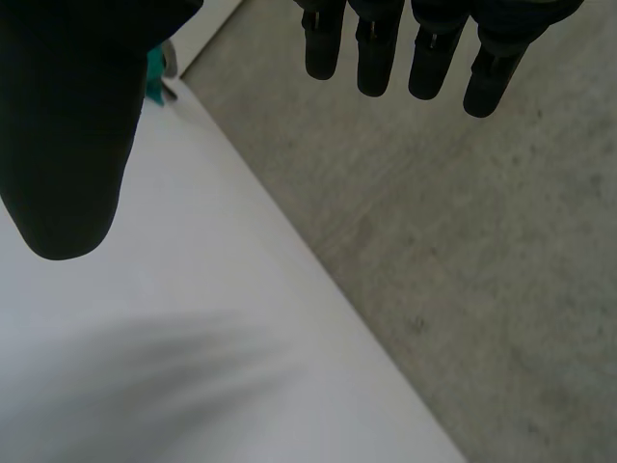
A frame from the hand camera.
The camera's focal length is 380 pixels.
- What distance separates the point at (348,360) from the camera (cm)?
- 53.3 centimetres.
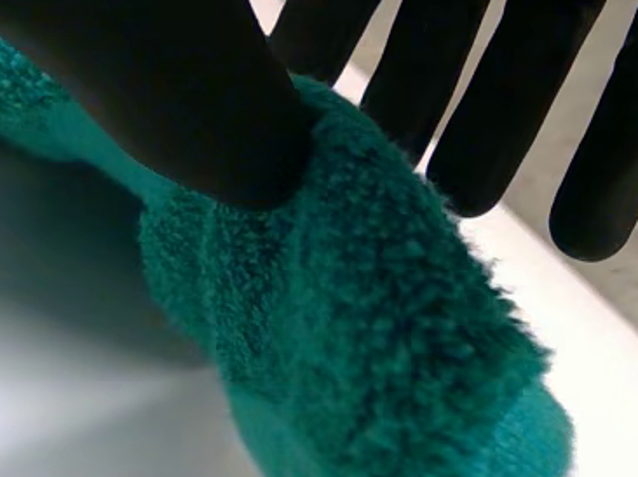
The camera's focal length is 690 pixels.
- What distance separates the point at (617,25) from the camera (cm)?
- 57.3 centimetres.
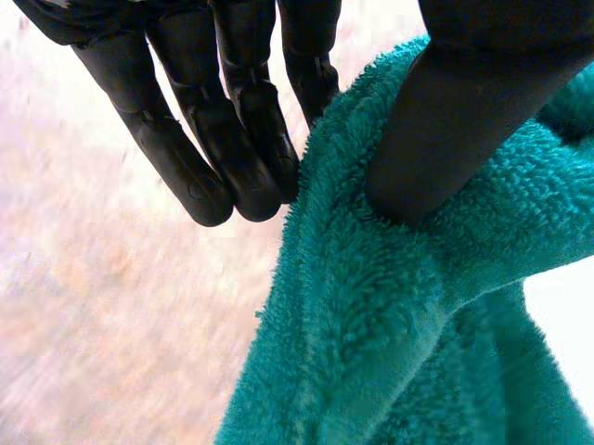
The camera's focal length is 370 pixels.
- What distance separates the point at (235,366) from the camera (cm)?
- 55.3 centimetres.
